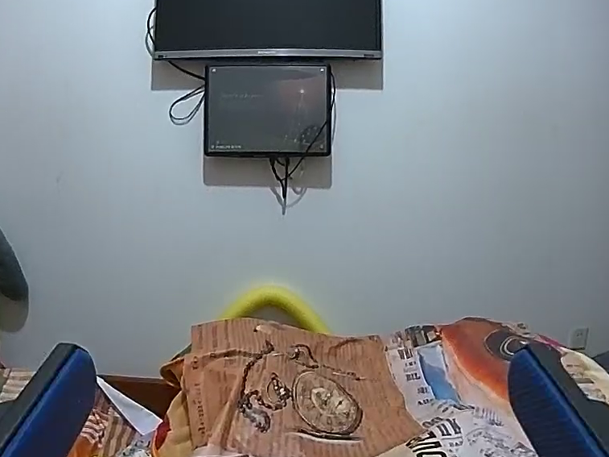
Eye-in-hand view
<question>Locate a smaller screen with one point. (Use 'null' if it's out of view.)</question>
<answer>(267,110)</answer>
